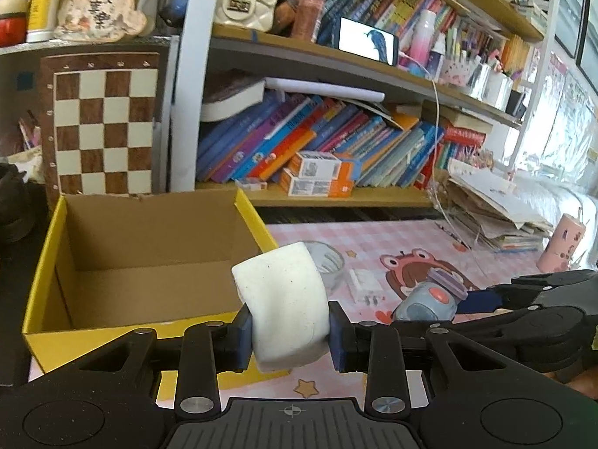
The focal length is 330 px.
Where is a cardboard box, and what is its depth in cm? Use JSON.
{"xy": [297, 187], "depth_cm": 62.3}
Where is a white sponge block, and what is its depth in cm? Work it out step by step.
Position in the image: (279, 284)
Edge pixels: (270, 251), (301, 365)
Span in the image = sqrt((301 - 270)^2 + (365 - 251)^2) = 118 px
Real span ≈ 5.4 cm
Depth = focal length * real span / span in the image = 330 * 5.4 / 118 = 15.1 cm
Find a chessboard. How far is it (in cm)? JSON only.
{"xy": [97, 100], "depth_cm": 29.8}
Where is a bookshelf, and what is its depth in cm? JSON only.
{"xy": [394, 197], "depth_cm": 75.0}
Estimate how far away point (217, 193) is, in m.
0.411
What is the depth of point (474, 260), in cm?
64.3
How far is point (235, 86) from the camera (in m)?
0.515
